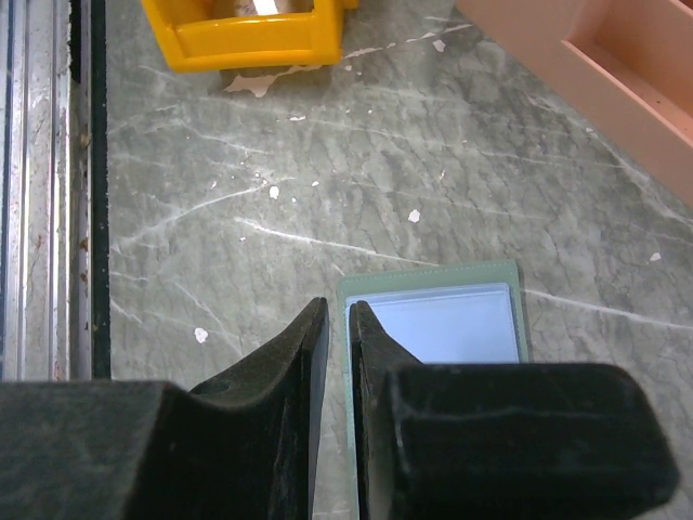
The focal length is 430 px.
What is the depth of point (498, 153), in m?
0.252
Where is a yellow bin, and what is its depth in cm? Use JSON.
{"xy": [198, 42], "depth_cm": 25.8}
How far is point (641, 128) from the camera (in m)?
0.210
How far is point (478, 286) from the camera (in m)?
0.240
